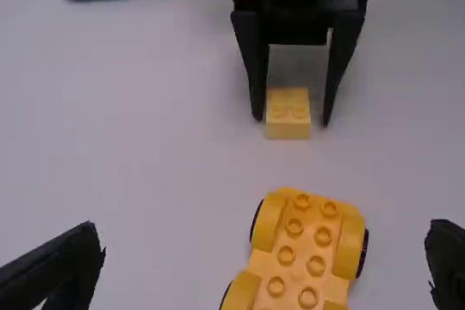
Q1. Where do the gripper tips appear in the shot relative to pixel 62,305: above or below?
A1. above

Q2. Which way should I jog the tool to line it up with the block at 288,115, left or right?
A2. right

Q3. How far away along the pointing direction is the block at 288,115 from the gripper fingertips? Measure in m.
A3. 0.153

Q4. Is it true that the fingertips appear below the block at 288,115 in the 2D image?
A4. yes

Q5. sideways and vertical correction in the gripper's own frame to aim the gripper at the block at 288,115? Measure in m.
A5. right: 0.018 and down: 0.035

